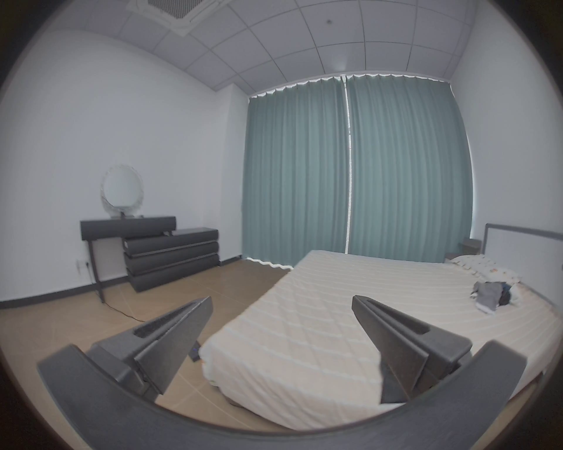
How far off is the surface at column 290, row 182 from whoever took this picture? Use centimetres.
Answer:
205.7 centimetres.
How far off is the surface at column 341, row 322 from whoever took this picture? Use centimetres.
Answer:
51.1 centimetres.
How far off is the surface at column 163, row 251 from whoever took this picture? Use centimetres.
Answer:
139.7 centimetres.
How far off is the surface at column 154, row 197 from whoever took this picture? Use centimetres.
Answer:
152.0 centimetres.
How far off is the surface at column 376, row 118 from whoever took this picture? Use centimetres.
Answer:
148.4 centimetres.
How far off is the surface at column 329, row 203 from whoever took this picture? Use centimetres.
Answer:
186.4 centimetres.
